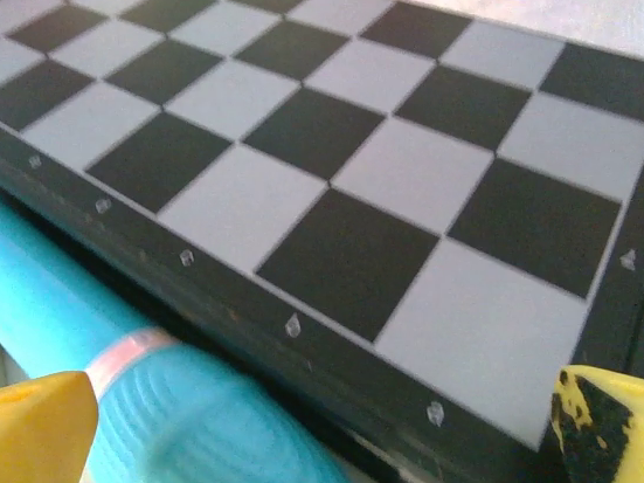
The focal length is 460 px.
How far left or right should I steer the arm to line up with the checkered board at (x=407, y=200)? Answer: 2.7 cm to the right, roughly.
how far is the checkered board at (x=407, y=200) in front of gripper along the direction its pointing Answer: 6.2 cm more.
